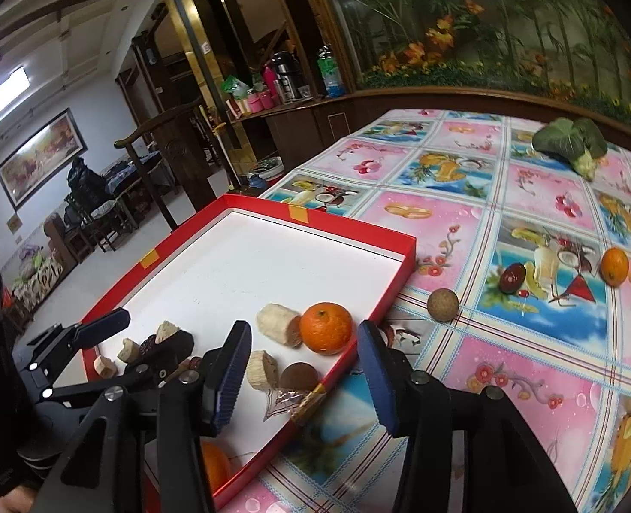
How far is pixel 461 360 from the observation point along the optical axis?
0.136 m

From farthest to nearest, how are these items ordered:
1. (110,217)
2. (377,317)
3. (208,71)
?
(110,217) > (208,71) > (377,317)

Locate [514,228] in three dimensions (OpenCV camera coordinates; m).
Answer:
(0.192, -0.028, 0.201)

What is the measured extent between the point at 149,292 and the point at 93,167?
4.934 m

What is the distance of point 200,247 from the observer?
298 mm

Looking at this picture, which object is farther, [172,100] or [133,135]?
[172,100]

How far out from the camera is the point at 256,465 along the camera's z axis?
0.102 meters

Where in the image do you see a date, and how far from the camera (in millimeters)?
(513, 277), 149 millimeters

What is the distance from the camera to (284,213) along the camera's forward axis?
276mm

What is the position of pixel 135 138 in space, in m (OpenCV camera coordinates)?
(-0.740, -0.500, 0.832)

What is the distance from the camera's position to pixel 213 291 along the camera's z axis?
9.25 inches

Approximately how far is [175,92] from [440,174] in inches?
149.84

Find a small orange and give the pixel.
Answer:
[615,266]

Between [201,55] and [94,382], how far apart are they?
7.693 feet

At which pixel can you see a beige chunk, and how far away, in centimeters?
[276, 323], 16.4 centimeters

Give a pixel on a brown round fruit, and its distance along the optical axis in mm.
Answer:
(300, 377), 137 mm

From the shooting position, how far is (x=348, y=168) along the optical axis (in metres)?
0.381

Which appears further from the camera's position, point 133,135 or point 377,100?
point 377,100

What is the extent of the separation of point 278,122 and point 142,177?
93.1cm

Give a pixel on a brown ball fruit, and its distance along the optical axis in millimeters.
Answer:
[443, 305], 151 millimeters

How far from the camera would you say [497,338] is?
138 millimetres

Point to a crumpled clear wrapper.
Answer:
[289, 403]

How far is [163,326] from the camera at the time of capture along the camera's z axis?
17.5 cm
